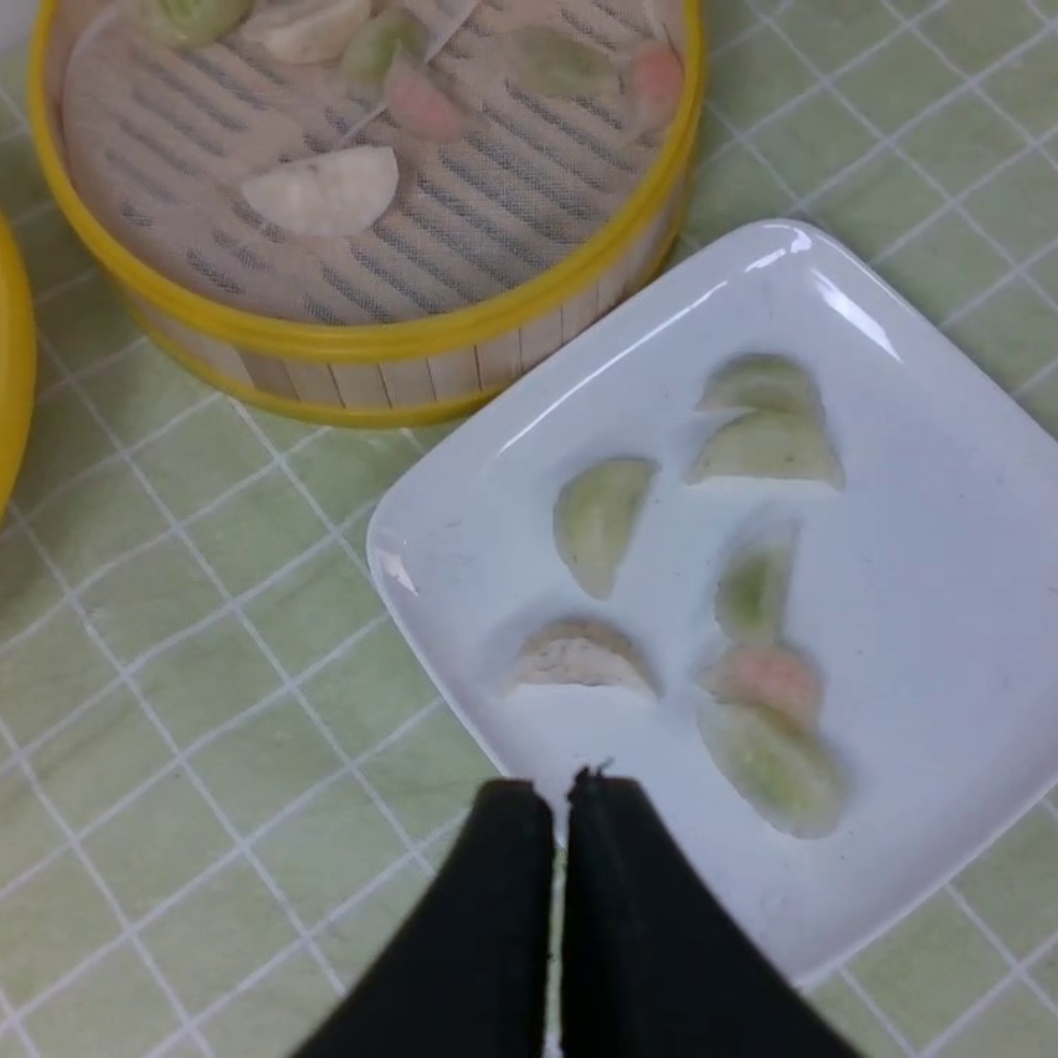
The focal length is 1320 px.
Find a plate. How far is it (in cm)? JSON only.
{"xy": [988, 604], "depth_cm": 49.2}
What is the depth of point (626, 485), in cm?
49.6
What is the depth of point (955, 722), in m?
0.478
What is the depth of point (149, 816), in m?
0.476
